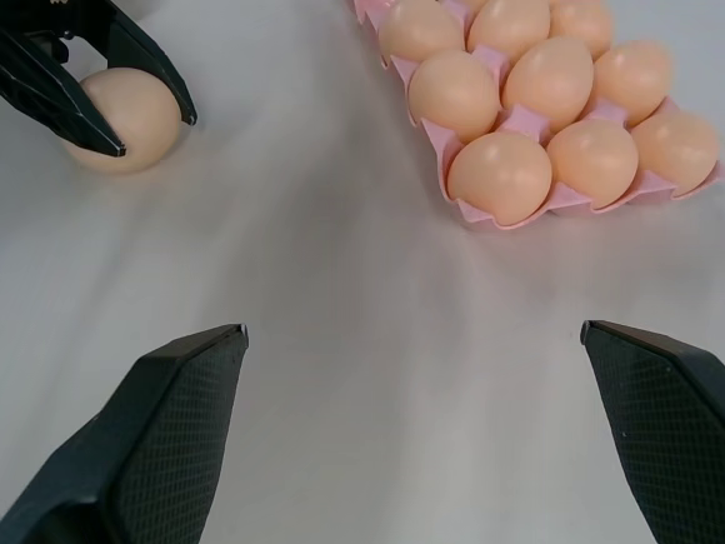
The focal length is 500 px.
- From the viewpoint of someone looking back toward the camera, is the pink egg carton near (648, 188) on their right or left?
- left
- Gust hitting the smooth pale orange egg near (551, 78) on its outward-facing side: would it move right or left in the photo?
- left
